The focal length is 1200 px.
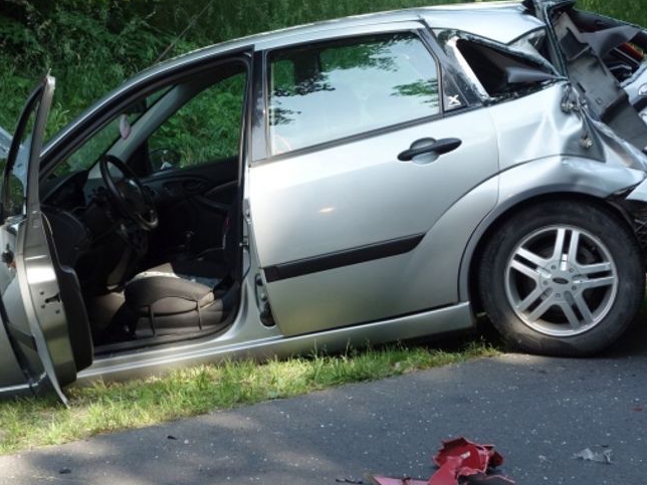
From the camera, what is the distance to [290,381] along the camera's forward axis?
5.51 metres

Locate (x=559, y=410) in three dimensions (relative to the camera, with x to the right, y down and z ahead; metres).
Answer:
(0.97, 0.69, 5.01)

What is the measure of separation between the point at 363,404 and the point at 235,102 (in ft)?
13.2

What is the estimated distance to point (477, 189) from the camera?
18.2 feet

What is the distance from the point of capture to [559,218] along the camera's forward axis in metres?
5.56

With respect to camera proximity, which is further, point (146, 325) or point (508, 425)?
point (146, 325)

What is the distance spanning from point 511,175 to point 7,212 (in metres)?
2.31

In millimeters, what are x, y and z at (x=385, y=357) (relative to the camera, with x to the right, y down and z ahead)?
(295, 553, 5776)

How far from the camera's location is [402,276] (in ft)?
18.4

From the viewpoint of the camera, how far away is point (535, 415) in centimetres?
497

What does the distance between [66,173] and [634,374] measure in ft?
9.86

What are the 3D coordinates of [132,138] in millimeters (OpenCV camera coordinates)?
(-1061, -579, 6587)

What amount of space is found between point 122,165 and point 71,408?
1.42 metres

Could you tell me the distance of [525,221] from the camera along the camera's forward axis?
559 cm

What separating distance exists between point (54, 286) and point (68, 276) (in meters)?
0.19

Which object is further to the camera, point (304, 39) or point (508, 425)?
point (304, 39)

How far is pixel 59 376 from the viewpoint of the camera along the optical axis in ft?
16.7

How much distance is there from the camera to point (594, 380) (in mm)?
5407

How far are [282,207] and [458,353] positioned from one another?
116 cm

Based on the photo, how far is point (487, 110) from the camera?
18.6 feet

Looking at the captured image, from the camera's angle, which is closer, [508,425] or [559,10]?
[508,425]
